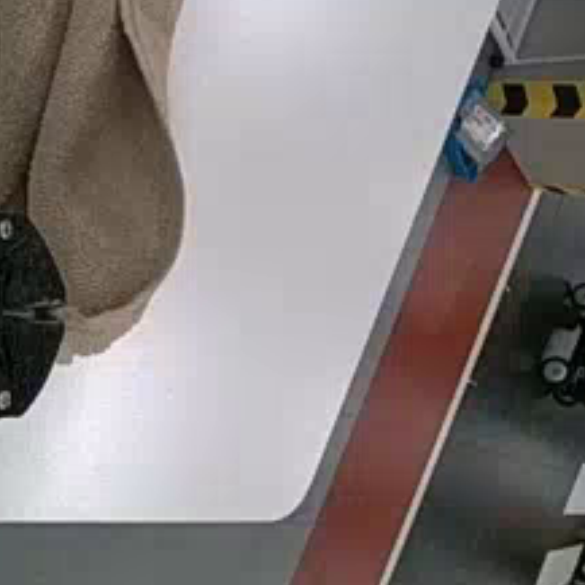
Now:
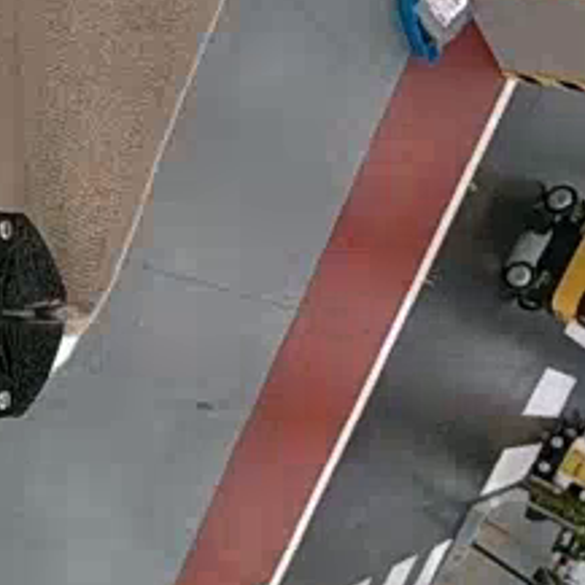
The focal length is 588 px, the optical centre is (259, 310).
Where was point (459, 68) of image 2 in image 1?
[494, 184]
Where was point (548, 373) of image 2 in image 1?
[584, 468]
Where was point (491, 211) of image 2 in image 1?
[522, 310]
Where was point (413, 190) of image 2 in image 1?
[456, 295]
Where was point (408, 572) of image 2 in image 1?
out of view
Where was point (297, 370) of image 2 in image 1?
[356, 477]
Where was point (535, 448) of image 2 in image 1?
[577, 550]
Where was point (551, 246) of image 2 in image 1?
[582, 341]
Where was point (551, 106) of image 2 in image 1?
[571, 211]
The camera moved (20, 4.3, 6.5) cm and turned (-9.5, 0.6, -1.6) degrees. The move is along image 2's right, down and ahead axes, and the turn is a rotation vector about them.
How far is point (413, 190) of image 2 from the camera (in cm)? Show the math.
In image 1: (456, 295)
Lens distortion: small
Without the rotation = (456, 295) rotated by (9.5, -0.6, 1.6) degrees = (454, 202)
Disparity in x = 454 - 413 = 41 px
Pixels from centre = 454 - 259 = 195 px
Depth = (focal length · move right - pixels from centre · move ahead) / disparity = (588 · 20 - 195 · 6.5) / 41 = (11760 - 1267.5) / 41 = 10492.5 / 41 = 255.9 cm
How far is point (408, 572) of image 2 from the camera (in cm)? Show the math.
In image 1: out of view, so can't triangulate
Depth ≈ 510.6 cm
